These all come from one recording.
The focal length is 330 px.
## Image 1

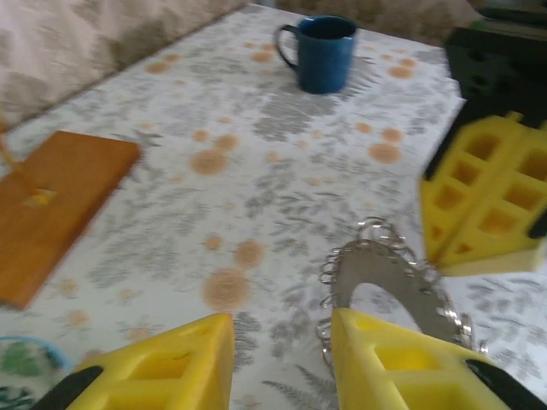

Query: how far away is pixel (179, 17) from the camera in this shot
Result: about 0.629 meters
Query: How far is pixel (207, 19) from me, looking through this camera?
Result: about 0.692 meters
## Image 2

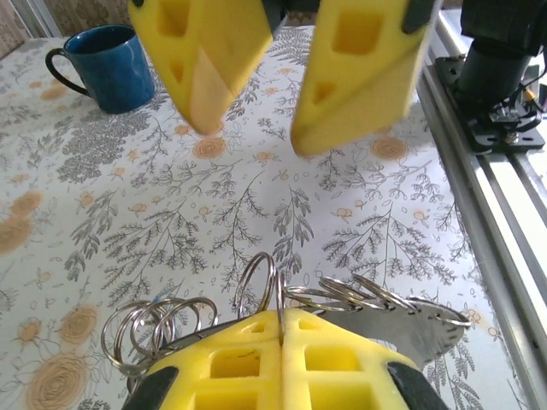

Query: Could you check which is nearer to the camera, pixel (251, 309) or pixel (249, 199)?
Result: pixel (251, 309)
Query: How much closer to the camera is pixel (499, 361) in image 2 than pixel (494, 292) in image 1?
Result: 0.077 meters
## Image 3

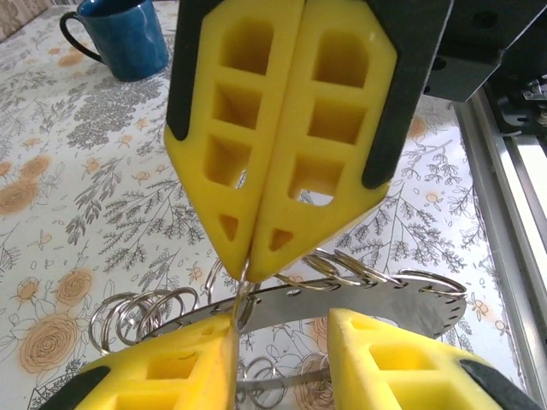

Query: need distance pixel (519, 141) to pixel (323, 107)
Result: about 0.332 meters
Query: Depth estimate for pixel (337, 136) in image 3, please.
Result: about 0.077 meters
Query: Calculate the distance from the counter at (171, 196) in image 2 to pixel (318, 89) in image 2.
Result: about 0.287 meters
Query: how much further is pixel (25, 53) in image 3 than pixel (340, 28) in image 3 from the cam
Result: about 0.472 meters
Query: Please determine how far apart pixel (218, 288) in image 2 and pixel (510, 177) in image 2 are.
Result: about 0.298 meters
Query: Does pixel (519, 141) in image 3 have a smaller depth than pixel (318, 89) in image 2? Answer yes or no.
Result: no
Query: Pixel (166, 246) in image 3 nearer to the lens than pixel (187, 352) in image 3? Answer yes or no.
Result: no
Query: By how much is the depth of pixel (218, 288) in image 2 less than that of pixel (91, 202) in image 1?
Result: 0.075 meters
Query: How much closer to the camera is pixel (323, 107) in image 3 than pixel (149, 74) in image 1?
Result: 0.481 meters
